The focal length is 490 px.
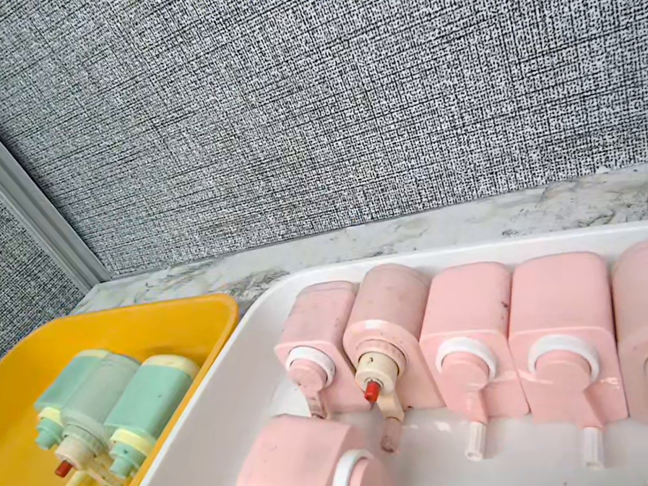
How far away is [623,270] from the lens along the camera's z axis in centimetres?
25.2

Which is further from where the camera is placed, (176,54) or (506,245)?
(176,54)

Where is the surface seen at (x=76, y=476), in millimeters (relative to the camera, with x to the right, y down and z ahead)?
(-219, 195, 442)

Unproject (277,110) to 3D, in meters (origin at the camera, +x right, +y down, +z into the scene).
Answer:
(-0.056, -0.155, 0.625)

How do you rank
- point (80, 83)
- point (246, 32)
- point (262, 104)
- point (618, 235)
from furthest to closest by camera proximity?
point (80, 83), point (262, 104), point (246, 32), point (618, 235)

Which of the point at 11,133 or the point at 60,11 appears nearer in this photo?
the point at 60,11

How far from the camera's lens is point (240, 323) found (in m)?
0.419

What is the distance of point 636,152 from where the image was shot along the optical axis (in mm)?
479

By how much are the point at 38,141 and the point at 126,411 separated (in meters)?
0.595

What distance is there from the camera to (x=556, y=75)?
1.572 ft

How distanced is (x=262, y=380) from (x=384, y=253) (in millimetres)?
206

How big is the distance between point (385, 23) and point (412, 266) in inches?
10.78

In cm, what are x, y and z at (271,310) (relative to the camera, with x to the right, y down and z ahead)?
(-4.5, 5.6, 43.1)

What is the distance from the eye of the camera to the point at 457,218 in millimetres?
530

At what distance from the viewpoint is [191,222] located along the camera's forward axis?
0.791 m

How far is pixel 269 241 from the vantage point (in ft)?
2.462

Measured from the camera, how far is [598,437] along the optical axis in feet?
0.843

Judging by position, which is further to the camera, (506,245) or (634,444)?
(506,245)

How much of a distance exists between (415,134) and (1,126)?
678 millimetres

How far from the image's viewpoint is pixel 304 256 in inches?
24.81

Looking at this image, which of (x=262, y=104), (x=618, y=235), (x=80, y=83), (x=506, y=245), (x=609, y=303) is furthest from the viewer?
(x=80, y=83)

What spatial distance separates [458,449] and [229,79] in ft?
1.621

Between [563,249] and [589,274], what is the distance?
0.044m
